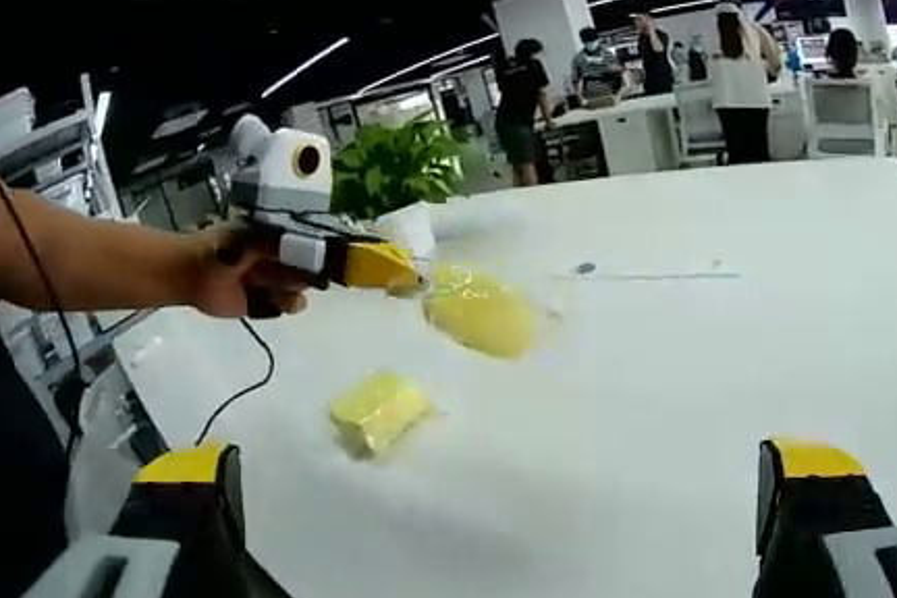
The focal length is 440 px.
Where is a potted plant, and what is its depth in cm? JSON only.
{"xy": [397, 171], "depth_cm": 87.2}
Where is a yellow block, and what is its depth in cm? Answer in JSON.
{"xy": [387, 401], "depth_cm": 42.2}
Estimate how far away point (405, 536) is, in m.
0.302
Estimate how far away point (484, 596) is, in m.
0.236
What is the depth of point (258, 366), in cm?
67.8
